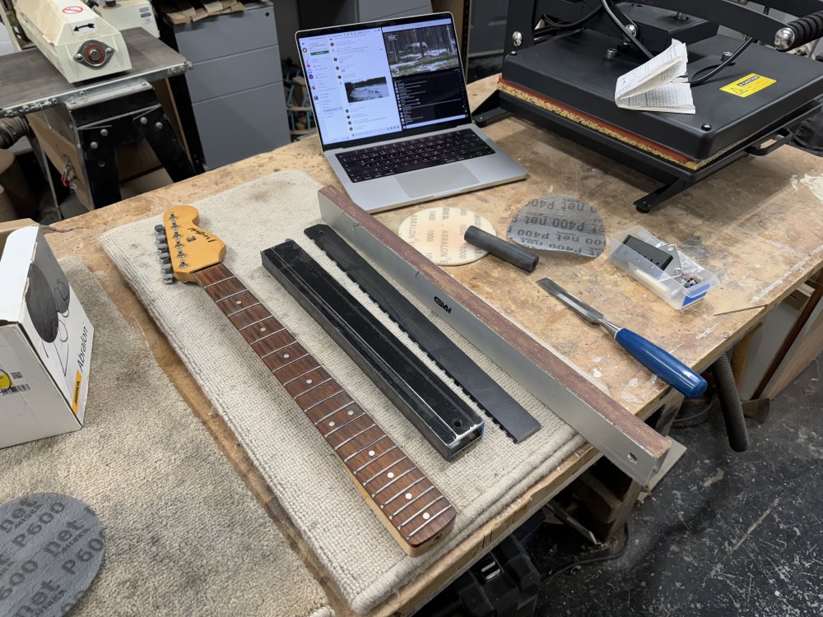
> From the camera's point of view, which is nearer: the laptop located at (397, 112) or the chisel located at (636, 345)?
the chisel
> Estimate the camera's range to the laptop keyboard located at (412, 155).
1150 mm
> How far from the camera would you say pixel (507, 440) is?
757 mm
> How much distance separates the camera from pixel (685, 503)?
1376 mm
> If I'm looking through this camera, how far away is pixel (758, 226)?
1040 mm
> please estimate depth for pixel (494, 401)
788 mm
